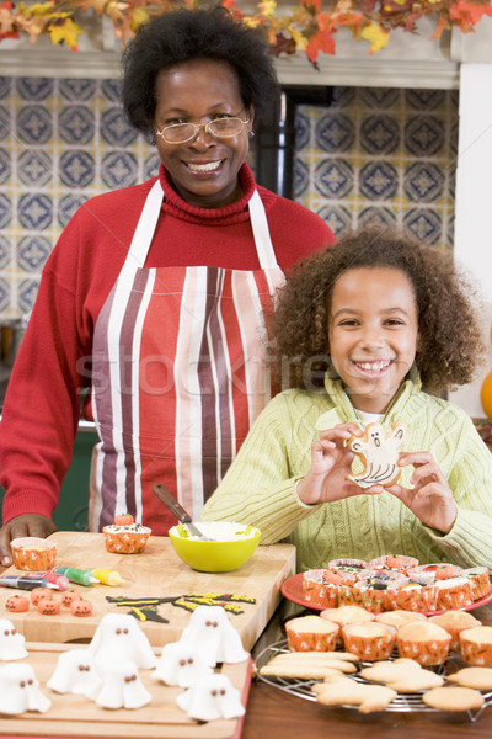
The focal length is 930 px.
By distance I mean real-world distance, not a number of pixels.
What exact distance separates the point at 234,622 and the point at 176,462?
67 cm

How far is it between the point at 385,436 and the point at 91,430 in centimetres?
160

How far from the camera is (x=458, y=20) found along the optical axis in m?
2.45

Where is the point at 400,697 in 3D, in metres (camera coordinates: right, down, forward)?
(0.13, 0.28, 0.80)

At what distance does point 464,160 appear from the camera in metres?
2.62

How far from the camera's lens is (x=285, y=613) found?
3.59 feet

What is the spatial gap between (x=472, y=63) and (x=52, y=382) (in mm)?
1604

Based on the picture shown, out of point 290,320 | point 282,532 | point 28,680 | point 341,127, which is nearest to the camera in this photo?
point 28,680

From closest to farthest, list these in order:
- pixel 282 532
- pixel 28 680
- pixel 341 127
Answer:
pixel 28 680 → pixel 282 532 → pixel 341 127

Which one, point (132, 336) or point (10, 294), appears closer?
point (132, 336)

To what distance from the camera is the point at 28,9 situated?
8.43 ft

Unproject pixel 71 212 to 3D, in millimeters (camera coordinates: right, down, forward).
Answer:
(-620, -559, 3314)

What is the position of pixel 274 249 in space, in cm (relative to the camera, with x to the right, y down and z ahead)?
(5, -22, 167)

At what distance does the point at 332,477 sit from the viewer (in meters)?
1.25

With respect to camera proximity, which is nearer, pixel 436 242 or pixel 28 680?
pixel 28 680

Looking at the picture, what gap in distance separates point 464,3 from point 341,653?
6.60 ft

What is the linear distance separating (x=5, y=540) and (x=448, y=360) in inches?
29.2

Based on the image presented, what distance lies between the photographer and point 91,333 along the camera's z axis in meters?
1.68

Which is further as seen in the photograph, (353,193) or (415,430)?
(353,193)

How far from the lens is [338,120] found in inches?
125

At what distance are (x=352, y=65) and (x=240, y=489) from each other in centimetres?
168

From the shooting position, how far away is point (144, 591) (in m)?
1.07

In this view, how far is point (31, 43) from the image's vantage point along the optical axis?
2.62 meters
